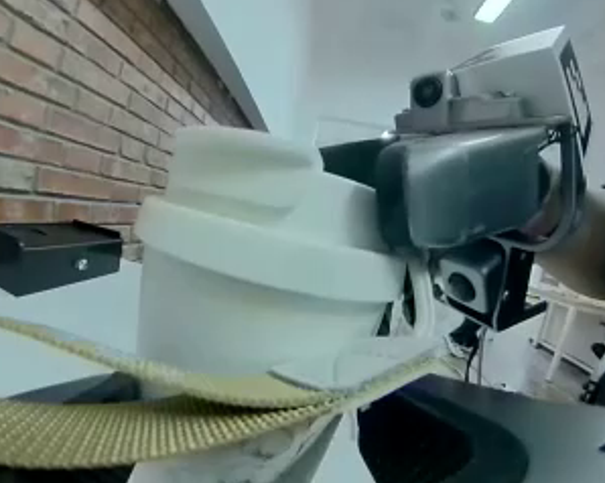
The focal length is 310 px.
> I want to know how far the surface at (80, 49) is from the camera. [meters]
0.423 m
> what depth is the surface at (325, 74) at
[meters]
3.058 m
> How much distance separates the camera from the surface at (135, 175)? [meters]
0.728 m
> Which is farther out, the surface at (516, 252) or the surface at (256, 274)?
the surface at (516, 252)
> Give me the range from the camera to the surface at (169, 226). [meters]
0.080 m
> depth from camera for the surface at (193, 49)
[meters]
0.850 m
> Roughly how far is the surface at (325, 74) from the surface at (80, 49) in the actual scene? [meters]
3.075 m
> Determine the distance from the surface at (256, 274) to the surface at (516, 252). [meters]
0.129 m
